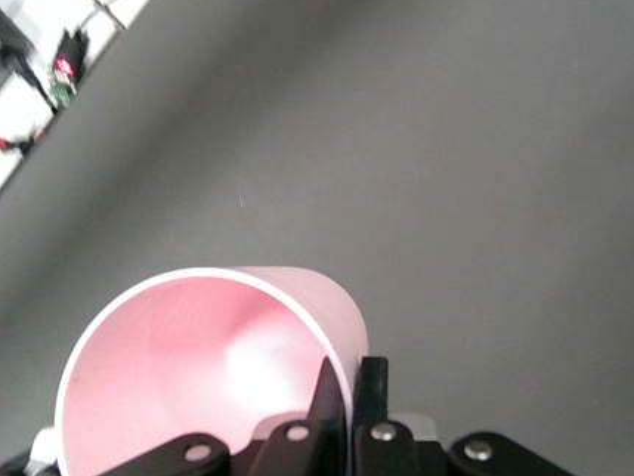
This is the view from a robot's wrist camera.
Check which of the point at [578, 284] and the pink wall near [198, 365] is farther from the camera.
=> the point at [578, 284]
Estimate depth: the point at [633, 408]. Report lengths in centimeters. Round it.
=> 62 centimeters
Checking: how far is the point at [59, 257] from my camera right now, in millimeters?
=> 776 millimeters
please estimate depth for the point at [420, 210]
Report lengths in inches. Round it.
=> 25 inches
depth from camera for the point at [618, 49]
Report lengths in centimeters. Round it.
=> 54 centimeters
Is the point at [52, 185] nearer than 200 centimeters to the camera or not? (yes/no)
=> yes
